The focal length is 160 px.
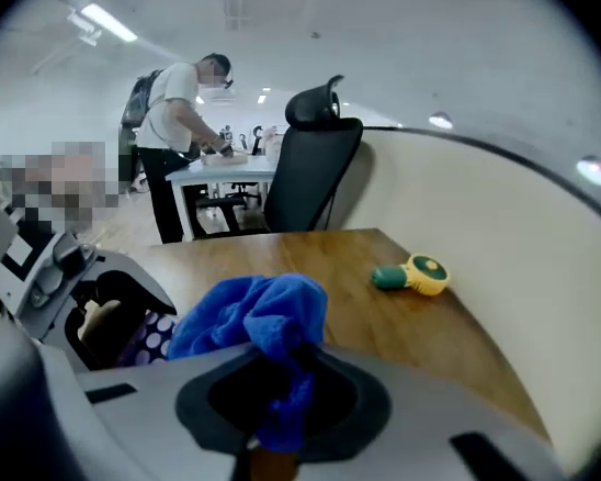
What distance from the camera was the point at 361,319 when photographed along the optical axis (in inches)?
7.78

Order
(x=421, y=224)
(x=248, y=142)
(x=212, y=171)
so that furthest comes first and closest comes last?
(x=248, y=142)
(x=212, y=171)
(x=421, y=224)

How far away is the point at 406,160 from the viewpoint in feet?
1.178

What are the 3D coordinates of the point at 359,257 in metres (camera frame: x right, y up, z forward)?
(0.117, -0.033, 0.320)

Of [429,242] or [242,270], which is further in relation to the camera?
[429,242]

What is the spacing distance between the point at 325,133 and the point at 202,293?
584 mm

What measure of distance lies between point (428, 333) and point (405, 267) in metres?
0.110

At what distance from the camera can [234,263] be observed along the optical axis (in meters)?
0.265

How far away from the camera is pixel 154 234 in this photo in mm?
1637

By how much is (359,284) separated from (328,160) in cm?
39.2

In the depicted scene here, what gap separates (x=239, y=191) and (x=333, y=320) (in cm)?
264.3

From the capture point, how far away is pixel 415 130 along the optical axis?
323 mm

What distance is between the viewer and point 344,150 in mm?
430

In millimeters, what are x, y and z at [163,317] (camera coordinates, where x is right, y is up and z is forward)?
(-140, -77, 127)

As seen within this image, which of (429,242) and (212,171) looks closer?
(429,242)

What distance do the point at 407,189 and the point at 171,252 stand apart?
53.8cm

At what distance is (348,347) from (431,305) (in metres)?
0.175

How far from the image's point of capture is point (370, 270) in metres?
0.287

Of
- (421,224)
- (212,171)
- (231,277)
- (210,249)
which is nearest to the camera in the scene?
(231,277)

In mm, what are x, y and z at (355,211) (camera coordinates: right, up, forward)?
(188, 100, 551)

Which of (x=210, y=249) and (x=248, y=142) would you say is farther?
(x=248, y=142)

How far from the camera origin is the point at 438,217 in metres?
0.297

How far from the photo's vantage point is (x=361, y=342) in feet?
0.555
